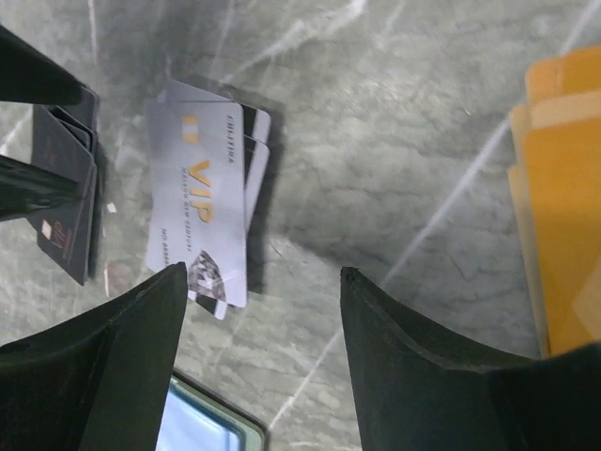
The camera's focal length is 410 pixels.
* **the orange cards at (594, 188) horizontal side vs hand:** Right
